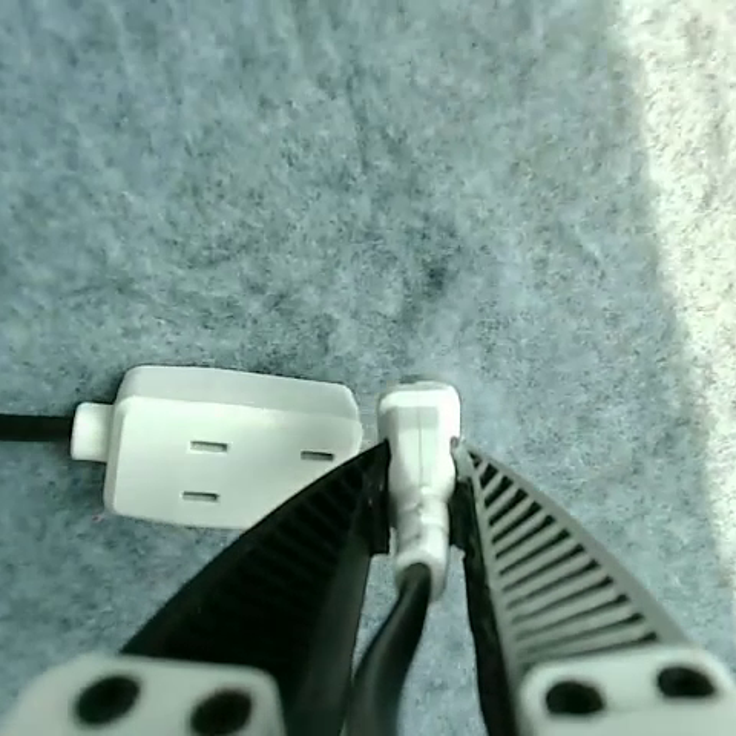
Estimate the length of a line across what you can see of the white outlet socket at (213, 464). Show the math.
True span ≈ 3.5 cm
Opposite edges: (207, 526), (224, 371)
Apparent span = √((224 − 207)² + (526 − 371)²) = 156 px
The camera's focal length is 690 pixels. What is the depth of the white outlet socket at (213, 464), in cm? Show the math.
Depth = focal length × true span ÷ apparent span = 690 × 3.5 ÷ 156 = 15.5 cm
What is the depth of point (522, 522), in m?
0.105
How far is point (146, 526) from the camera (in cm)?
16.0
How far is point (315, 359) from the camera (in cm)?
15.7
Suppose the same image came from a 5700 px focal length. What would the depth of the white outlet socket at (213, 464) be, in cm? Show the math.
Depth = focal length × true span ÷ apparent span = 5700 × 3.5 ÷ 156 = 127.9 cm
